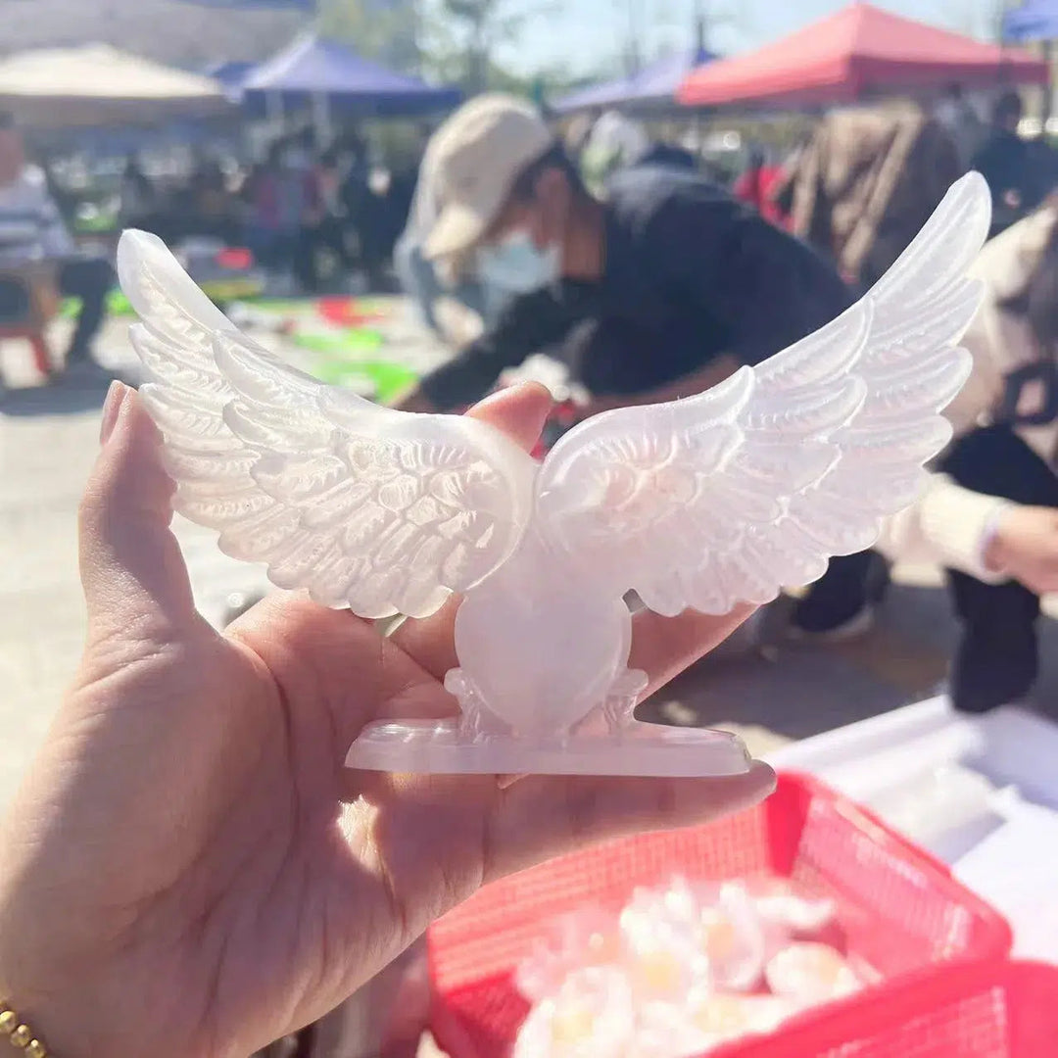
Could you work out the distance between the beige baseball cap @ x=480, y=168 and the person in black jacket @ x=609, y=266? Measure in m.
0.19 metres
